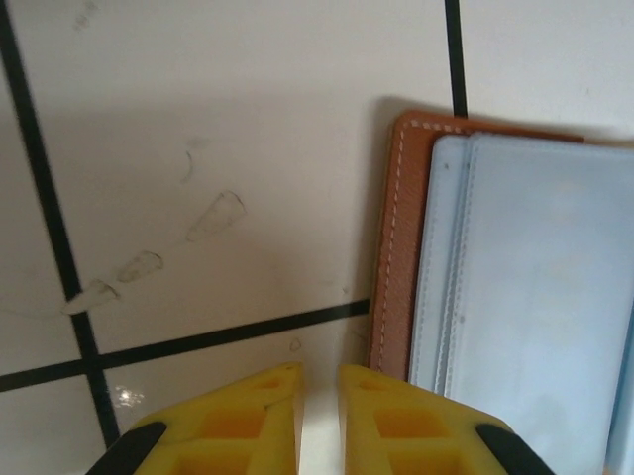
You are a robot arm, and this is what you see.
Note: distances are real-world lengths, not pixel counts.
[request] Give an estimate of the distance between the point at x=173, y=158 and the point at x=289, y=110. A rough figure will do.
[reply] 1 inch
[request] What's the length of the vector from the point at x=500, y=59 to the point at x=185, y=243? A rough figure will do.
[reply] 4 inches
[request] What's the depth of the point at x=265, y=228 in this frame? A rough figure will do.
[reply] 4 inches
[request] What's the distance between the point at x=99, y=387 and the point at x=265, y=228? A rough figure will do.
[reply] 2 inches
